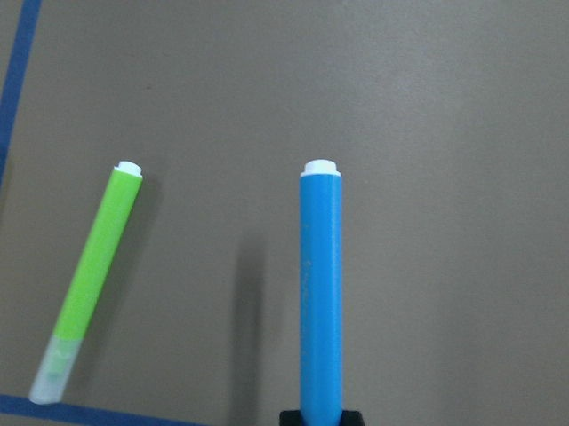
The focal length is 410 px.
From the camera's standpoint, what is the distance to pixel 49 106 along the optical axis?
0.736ft

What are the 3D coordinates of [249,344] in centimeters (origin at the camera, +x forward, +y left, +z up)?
(22.1, 1.9, -7.2)

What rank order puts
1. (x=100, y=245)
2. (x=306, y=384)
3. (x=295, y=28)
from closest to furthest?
(x=306, y=384), (x=100, y=245), (x=295, y=28)

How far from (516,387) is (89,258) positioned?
241mm

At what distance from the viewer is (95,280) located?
0.211 meters

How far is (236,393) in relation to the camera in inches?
8.60

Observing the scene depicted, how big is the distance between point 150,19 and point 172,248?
131mm

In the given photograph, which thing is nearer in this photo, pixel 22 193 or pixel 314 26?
pixel 22 193

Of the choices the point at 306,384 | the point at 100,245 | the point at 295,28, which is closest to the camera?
the point at 306,384

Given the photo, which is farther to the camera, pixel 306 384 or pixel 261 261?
pixel 261 261

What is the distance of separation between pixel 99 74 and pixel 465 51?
213 millimetres

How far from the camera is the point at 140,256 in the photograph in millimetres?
220

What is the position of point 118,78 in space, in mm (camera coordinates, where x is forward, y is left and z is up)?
(229, 93, 74)

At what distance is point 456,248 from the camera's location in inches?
9.17

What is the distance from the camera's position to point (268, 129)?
0.765 ft

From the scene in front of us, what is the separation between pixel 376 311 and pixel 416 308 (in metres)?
0.023

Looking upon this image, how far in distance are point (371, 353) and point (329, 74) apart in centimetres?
15.9

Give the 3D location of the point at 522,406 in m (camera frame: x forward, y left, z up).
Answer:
(0.226, -0.132, -0.109)

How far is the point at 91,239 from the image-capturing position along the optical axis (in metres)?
0.213

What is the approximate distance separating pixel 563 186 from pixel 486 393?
0.128m

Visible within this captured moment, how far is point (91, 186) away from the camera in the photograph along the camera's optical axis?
0.222 m

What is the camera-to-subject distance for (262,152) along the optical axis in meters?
0.232
